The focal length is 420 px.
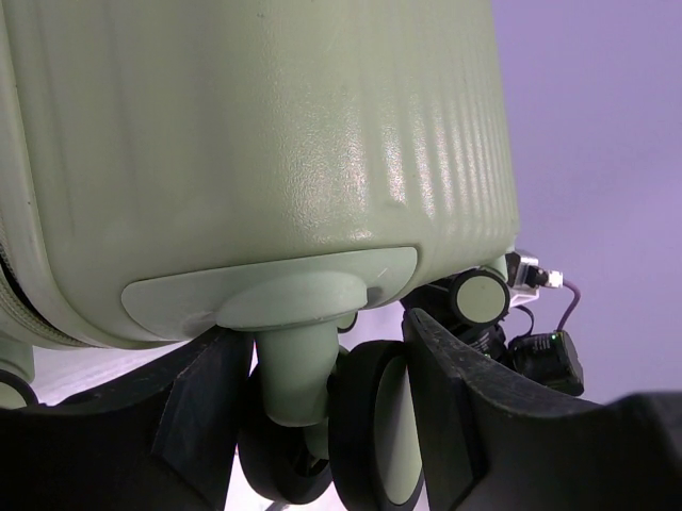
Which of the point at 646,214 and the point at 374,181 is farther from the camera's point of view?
the point at 646,214

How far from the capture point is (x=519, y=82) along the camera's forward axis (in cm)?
73.4

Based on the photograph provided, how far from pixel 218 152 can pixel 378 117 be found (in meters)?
0.051

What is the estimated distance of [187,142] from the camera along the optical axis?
104mm

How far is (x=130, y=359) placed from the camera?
0.295 metres

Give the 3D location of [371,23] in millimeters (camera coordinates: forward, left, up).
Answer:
(126, -8, 72)

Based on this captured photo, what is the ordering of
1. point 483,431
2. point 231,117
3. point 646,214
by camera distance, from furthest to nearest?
point 646,214
point 231,117
point 483,431

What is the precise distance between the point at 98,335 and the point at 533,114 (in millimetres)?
776

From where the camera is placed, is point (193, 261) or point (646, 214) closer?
point (193, 261)

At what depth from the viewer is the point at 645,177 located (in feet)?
2.142

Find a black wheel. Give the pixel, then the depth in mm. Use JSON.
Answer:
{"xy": [375, 437], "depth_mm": 114}

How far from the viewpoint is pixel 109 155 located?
110mm

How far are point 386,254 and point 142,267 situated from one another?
0.068 metres

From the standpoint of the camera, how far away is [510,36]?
2.405 feet

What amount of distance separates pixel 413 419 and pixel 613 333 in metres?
0.699

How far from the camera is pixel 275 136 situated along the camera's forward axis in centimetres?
10.4

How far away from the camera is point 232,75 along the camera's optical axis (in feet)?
0.336

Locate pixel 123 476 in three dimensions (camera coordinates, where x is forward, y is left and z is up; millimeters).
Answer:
(65, 35, -34)
